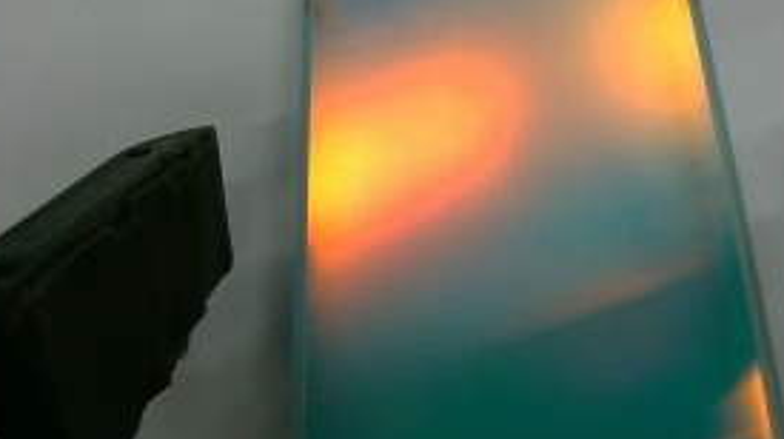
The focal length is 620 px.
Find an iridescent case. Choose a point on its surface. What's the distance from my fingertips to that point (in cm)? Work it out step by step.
Where the fingertips would meet: pixel (526, 173), depth ≈ 11.4 cm
Iridescent case: pixel (534, 337), depth ≈ 9.7 cm
Forward = object depth - fingertip depth = 9.7 - 11.4 = -1.7 cm
Right of the fingertips ≈ 0.0 cm
Down from the fingertips ≈ 2.5 cm
Total distance = √(forward² + right² + down²) = √((-1.7)² + 0.0² + 2.5²) = 3.0 cm
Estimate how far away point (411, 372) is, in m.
0.10
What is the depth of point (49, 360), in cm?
5.7
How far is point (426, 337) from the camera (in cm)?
9.7
